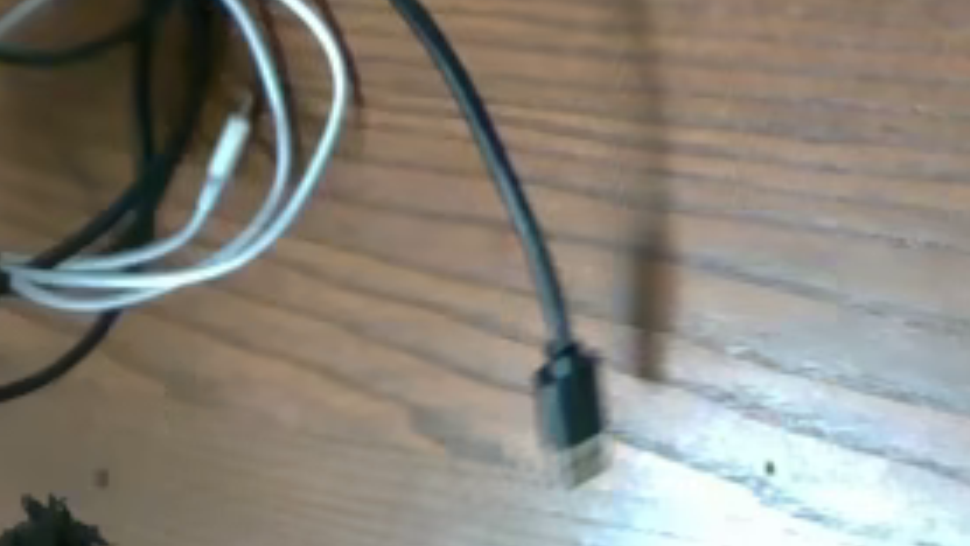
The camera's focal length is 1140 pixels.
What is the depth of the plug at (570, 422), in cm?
29.3
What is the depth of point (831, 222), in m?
0.254
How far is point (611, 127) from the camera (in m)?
0.270
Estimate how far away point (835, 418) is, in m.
0.259
